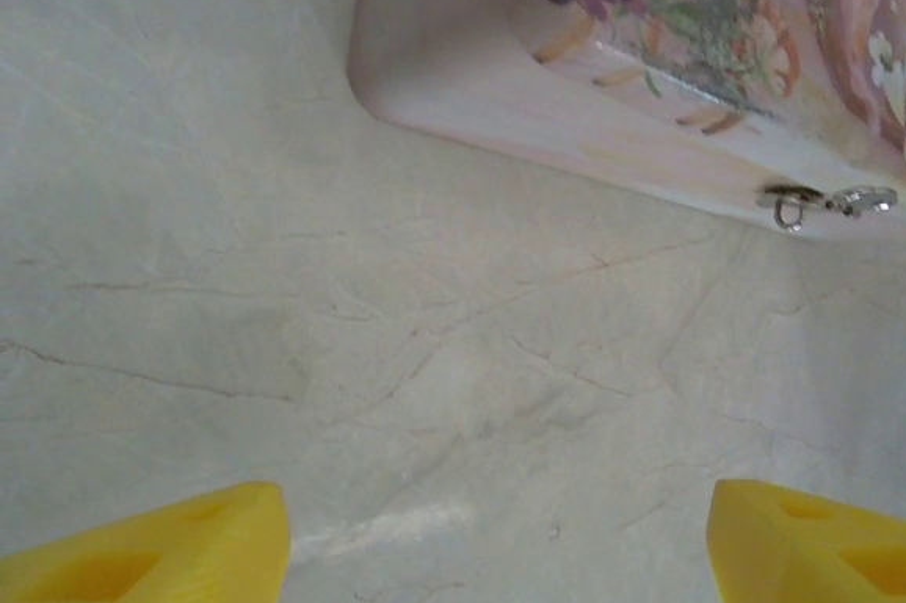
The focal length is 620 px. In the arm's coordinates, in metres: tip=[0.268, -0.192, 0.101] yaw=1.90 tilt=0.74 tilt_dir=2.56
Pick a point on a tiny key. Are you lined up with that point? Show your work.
Tiny key: at (823, 199)
Going straight down, the gripper lands at: (308, 410)
Gap right in the image ≈ 0.120 m
Gap up in the image ≈ 0.054 m
Image right, in the arm's axes = (cos(yaw), sin(yaw)) = (cos(1.90), sin(1.90)) = (-0.323, 0.946)
Image up, in the arm's axes = (-sin(yaw), cos(yaw)) = (-0.946, -0.323)
Move = gap right × image right + gap up × image up = 0.120 × (-0.323, 0.946) + 0.054 × (-0.946, -0.323) = (-0.090, 0.096) m
Target = tip + move = (0.268, -0.192) + (-0.090, 0.096) = (0.178, -0.096) m
Distance to move = √((-0.090)² + 0.096²) = 0.132 m
Lined up (within 0.02 m)? 0.132 ≥ 0.02, so no
